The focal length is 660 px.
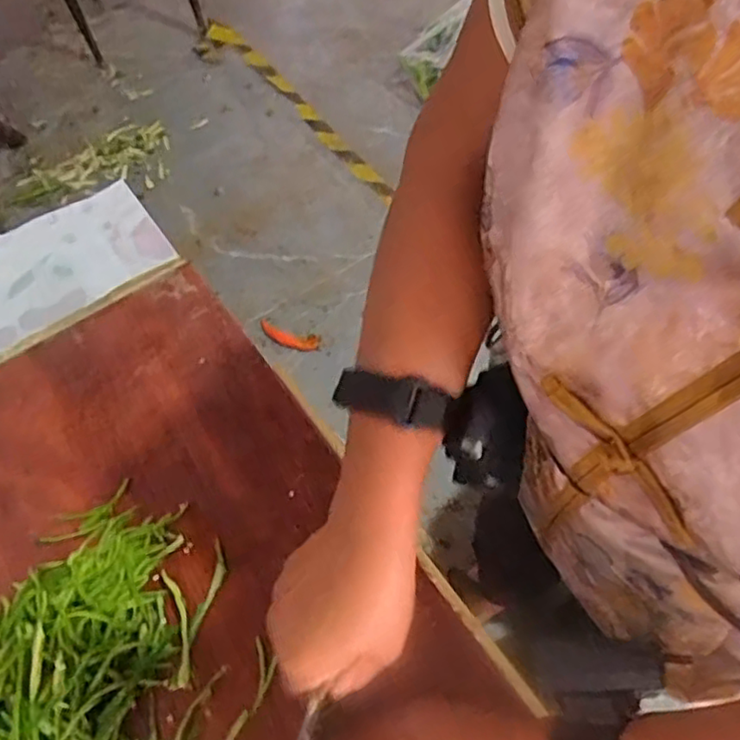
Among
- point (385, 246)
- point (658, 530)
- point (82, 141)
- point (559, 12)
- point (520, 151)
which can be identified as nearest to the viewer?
point (559, 12)

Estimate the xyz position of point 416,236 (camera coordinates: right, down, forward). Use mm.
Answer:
(22, -64, 316)

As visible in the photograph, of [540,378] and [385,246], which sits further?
[385,246]

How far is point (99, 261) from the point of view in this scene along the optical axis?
2.110 ft

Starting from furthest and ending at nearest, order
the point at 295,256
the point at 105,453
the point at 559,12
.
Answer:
1. the point at 295,256
2. the point at 105,453
3. the point at 559,12

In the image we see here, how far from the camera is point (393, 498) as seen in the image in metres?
0.346

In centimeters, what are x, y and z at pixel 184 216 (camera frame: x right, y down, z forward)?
(-47.0, -38.9, 166.6)

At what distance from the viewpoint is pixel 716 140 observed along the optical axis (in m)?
0.195

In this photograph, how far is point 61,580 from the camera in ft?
1.470

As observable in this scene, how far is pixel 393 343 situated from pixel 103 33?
7.989 feet

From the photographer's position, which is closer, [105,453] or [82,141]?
[105,453]

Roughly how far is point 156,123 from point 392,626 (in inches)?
75.54

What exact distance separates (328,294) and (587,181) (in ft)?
4.362

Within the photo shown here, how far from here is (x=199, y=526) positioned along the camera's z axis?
48.6 cm

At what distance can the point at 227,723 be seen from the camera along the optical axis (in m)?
0.420

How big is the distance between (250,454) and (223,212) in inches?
50.81

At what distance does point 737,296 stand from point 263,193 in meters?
1.633

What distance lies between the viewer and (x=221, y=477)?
508mm

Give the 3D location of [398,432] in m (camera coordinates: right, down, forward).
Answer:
(0.015, 0.033, 0.345)

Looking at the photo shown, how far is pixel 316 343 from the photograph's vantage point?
1460 mm

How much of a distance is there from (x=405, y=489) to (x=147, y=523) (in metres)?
0.240

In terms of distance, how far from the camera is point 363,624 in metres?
0.341
